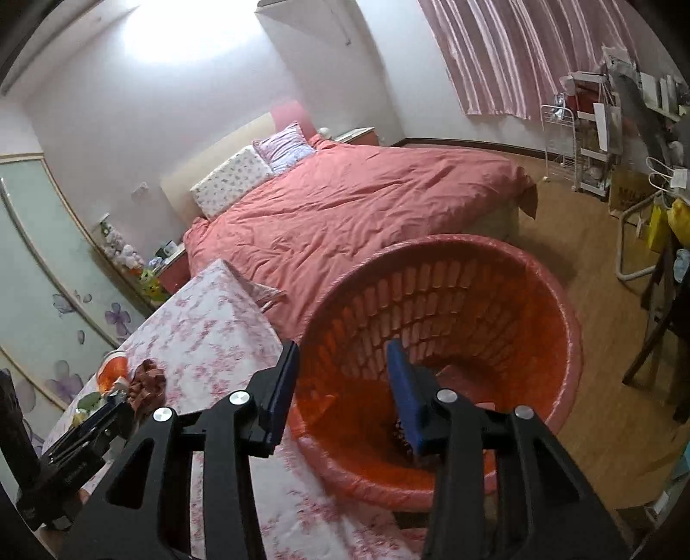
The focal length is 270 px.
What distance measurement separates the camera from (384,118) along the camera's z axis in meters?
2.58

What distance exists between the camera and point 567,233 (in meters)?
0.99

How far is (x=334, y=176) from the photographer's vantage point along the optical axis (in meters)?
1.40

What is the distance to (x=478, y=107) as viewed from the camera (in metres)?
1.73

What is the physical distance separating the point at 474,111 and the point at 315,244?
2.05 m

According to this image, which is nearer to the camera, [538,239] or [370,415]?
[370,415]

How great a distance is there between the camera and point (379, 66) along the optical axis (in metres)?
2.23

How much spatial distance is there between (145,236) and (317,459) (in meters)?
2.50

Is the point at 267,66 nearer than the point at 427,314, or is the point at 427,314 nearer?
the point at 427,314

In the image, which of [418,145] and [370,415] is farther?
[418,145]

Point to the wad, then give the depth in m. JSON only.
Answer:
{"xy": [147, 381], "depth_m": 0.254}

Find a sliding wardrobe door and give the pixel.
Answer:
[52,241]

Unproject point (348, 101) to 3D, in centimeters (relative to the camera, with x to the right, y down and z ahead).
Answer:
(2.7, -184.6, 230.1)

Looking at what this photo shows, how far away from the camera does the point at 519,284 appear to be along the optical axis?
0.732ft

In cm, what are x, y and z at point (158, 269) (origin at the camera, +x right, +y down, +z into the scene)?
(-155.2, -9.4, 180.8)

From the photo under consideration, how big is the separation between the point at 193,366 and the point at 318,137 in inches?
92.51

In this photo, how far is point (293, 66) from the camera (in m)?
1.89

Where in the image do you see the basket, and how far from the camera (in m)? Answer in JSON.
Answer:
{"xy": [453, 302], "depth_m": 0.325}

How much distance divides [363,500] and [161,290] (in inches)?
96.25

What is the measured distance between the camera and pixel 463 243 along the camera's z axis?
26.3cm
